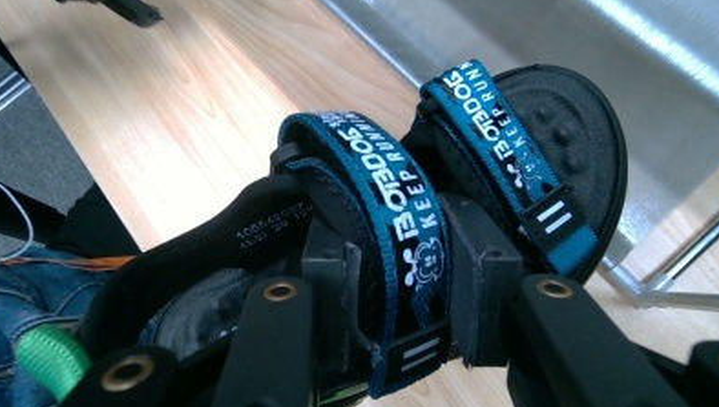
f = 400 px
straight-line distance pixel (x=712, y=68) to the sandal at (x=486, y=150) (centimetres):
34
